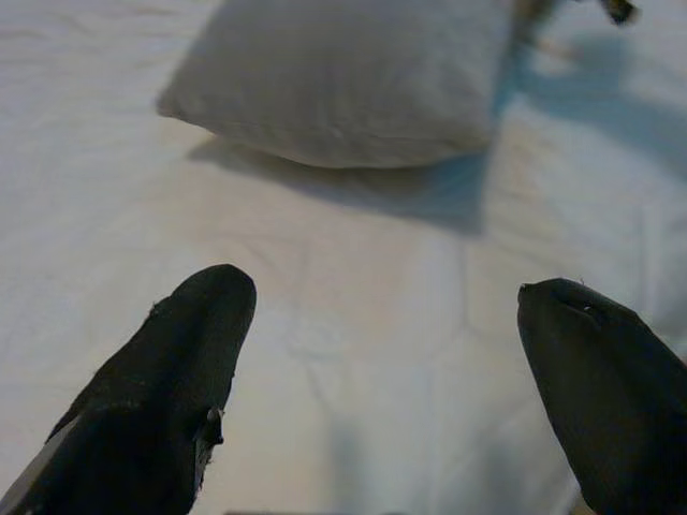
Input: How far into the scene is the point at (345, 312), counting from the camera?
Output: 0.29 m
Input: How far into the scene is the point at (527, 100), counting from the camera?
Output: 0.36 m
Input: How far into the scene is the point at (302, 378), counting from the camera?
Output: 0.27 m
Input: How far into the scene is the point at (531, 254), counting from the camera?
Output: 0.29 m
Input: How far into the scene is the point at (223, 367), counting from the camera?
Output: 0.08 m
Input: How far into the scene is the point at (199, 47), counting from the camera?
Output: 0.31 m
